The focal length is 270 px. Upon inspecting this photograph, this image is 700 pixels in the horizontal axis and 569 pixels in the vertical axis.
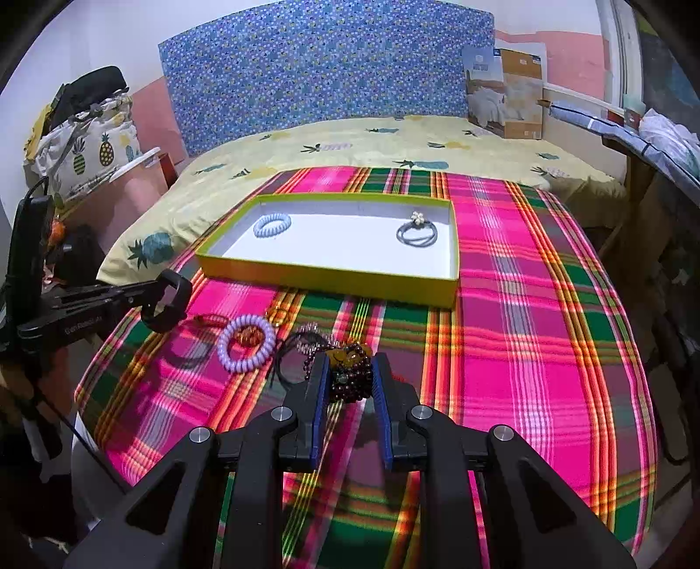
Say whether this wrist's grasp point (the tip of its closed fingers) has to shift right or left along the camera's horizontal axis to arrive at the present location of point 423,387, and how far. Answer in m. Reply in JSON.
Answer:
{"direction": "right", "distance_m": 0.051}

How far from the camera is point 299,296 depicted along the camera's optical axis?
254mm

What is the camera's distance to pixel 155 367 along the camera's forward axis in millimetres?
201

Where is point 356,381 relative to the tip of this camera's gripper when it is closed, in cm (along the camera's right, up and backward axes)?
(0.3, -0.1, 1.8)

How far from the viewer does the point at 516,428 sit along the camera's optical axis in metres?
0.140

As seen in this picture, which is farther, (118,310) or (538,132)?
(538,132)

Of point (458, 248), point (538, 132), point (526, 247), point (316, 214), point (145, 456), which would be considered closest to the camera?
point (145, 456)

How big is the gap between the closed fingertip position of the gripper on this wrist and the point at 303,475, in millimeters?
80

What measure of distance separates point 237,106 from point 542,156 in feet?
5.107

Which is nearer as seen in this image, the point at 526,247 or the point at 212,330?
the point at 212,330

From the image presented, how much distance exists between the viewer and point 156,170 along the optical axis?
3.020ft

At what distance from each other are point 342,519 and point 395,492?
3.5 cm

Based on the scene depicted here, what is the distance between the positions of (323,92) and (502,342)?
151.4 centimetres

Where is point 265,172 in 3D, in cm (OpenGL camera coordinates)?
(-26.8, 39.5, -78.4)

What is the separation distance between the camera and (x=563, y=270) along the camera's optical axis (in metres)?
0.241

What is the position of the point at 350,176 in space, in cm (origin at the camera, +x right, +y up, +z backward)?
(0.4, 21.7, -46.7)

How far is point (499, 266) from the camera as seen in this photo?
10.09 inches

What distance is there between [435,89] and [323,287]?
5.278ft

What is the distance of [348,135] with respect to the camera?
1079mm

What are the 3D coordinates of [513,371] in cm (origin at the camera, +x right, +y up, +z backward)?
(12.7, -5.9, -17.3)

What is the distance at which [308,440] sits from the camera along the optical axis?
0.216ft

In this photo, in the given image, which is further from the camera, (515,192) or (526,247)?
(515,192)

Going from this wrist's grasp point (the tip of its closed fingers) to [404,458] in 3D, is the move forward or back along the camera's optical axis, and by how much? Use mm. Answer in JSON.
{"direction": "back", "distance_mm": 69}

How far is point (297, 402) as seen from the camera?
8.2cm

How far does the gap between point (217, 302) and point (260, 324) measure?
0.078 metres

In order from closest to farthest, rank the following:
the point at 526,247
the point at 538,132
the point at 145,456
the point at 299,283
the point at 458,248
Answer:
the point at 145,456 < the point at 458,248 < the point at 299,283 < the point at 526,247 < the point at 538,132

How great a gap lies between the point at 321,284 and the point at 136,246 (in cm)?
68.6
